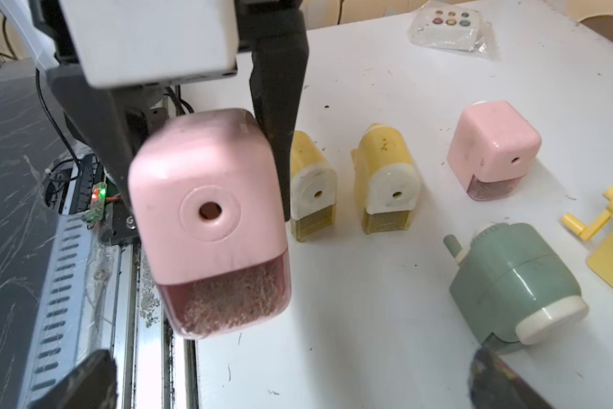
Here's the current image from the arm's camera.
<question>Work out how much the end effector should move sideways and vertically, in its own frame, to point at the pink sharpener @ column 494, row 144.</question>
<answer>Right by 18.9 cm, then down by 4.1 cm</answer>
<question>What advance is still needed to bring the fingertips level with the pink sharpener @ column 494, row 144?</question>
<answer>25.4 cm</answer>
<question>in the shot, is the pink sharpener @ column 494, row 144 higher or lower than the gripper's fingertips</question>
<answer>Higher</answer>
